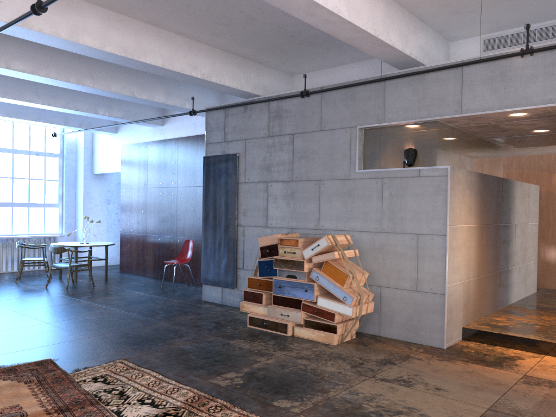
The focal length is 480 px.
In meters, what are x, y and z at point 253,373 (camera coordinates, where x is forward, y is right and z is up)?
(4.67, -0.43, -1.50)

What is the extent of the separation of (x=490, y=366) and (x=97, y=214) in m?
11.1

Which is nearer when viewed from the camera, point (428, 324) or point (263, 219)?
point (428, 324)

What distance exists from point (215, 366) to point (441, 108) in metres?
3.84

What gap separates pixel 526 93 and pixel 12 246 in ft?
37.9

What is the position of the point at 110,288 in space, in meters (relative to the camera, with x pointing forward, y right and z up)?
(9.53, -3.73, -1.37)

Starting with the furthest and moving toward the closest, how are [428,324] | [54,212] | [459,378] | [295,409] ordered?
[54,212]
[428,324]
[459,378]
[295,409]

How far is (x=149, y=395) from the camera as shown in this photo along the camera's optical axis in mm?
4031

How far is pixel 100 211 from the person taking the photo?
43.0 feet

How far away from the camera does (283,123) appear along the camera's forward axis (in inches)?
284

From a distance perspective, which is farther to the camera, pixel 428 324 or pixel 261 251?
pixel 261 251

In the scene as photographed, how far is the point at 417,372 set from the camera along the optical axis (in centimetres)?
479

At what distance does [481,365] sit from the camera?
5033 mm

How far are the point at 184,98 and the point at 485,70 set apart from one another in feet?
18.1

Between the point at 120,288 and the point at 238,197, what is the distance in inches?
137

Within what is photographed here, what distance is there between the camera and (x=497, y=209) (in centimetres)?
705

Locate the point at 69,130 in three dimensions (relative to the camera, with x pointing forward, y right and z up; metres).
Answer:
(12.81, -6.09, 2.36)

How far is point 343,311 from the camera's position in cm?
565

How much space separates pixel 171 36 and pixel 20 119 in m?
5.85

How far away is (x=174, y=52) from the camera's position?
6.53 m

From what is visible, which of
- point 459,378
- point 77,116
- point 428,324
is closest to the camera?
point 459,378

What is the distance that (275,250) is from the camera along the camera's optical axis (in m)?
6.41
